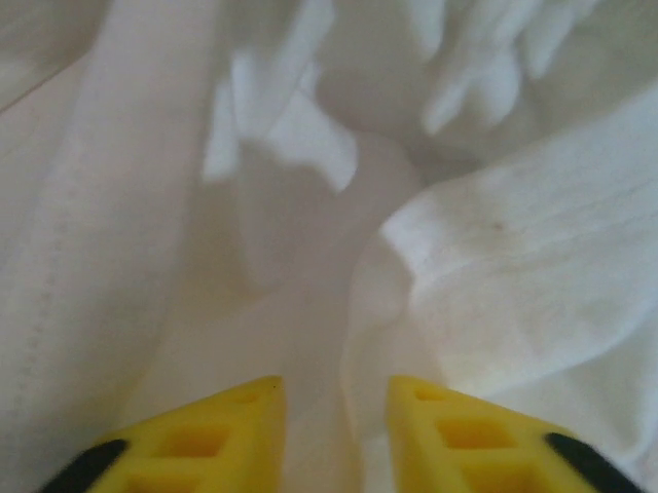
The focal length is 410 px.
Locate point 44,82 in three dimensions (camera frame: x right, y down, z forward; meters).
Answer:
(-0.331, -0.190, 0.464)

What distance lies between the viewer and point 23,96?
449mm

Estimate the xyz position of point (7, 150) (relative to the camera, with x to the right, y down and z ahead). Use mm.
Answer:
(-319, -95, 396)

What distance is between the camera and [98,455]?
2.42 inches

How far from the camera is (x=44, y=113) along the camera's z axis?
42.1cm

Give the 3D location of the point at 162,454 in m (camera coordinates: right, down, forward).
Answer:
(-0.027, 0.033, 0.064)

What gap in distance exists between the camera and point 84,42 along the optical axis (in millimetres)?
488

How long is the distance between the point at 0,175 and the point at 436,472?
1.534ft

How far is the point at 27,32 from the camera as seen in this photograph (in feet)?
1.44

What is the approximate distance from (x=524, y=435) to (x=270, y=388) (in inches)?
1.92

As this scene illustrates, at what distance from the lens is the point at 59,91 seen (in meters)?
0.44

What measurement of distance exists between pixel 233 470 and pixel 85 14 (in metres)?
0.59

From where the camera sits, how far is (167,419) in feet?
0.23

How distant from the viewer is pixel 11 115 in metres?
0.43

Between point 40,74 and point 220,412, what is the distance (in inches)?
21.52

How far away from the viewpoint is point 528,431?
6.6 centimetres

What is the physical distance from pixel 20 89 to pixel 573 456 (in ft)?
1.92
